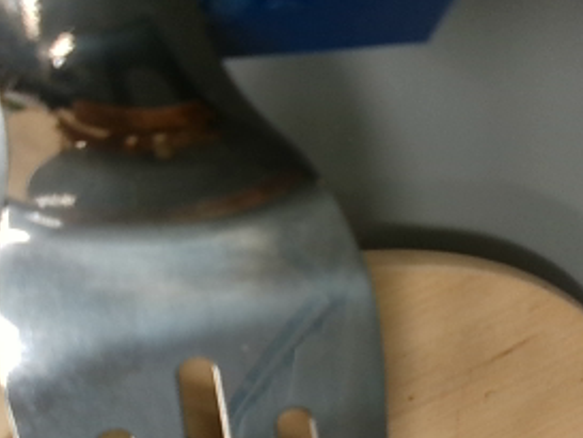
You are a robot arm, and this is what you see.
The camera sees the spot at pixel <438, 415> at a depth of 0.122 m.
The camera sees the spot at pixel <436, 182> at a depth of 0.127 m.
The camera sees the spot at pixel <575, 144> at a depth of 0.129 m.
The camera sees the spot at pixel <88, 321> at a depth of 0.082 m.
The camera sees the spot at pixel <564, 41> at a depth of 0.123 m.
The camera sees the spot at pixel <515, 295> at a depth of 0.117 m.
